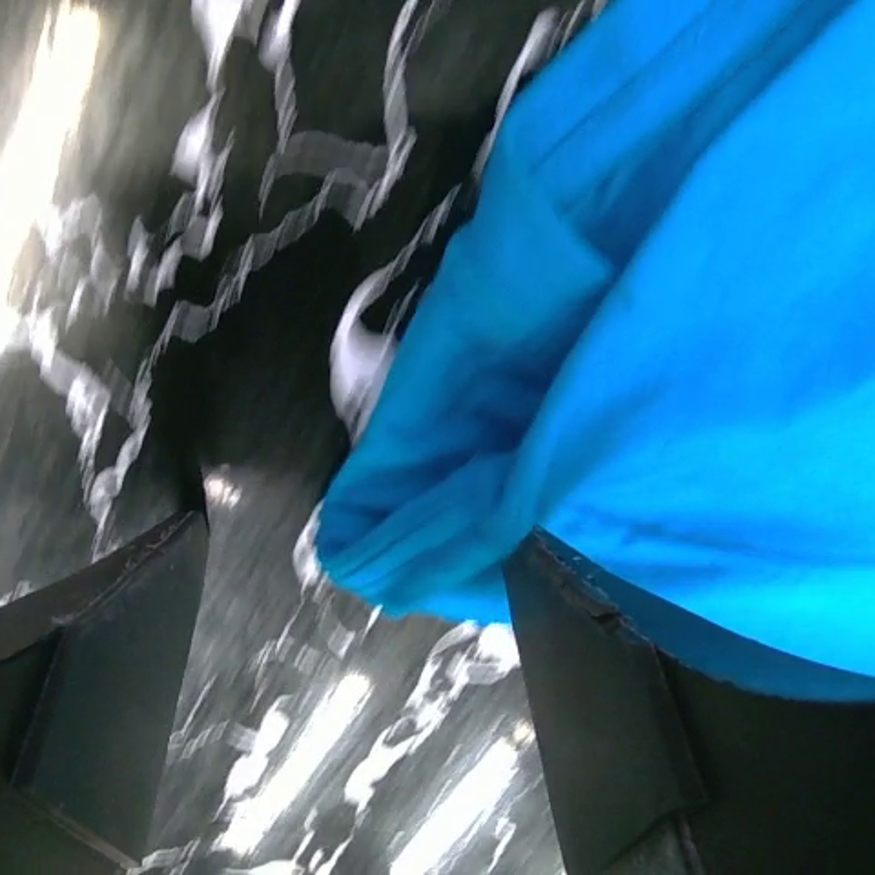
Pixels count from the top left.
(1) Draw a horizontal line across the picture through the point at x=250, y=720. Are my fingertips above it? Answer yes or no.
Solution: Yes
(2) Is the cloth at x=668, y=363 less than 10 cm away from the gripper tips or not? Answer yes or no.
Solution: Yes
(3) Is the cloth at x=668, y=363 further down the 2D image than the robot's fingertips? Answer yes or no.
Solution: No
